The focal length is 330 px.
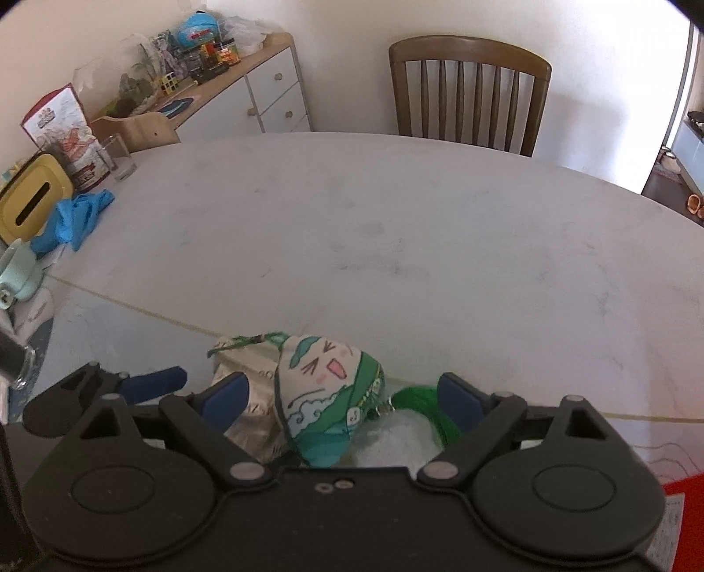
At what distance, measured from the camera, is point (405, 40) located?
2.126 ft

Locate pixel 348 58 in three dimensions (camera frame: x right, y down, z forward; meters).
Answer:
(0.007, -0.755, 0.818)

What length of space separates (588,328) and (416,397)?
162 mm

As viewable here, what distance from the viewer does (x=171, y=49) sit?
0.67 metres

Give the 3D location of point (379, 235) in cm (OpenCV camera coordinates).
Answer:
(3.0, -5.8, 28.7)

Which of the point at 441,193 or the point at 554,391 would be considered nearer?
the point at 554,391

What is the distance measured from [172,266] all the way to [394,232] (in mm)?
228

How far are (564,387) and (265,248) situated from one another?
279mm

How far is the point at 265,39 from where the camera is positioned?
0.76 m

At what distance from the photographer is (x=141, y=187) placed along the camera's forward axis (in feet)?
1.40

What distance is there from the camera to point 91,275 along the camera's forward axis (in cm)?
33.2

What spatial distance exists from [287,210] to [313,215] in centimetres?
3.2

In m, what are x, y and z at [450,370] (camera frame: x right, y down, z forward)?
(0.071, 0.047, 0.212)

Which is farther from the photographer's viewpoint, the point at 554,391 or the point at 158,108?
the point at 158,108

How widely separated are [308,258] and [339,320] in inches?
2.77

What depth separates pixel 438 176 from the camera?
0.32 m

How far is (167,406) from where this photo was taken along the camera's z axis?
7.8cm

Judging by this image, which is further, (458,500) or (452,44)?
(452,44)

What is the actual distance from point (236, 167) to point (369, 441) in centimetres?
37.0

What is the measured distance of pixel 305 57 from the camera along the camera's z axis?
841mm

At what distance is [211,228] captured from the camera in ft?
1.09

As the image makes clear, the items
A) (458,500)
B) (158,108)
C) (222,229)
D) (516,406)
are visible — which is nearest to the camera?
(458,500)

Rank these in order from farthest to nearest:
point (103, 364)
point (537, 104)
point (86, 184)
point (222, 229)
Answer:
point (537, 104) > point (86, 184) > point (222, 229) > point (103, 364)
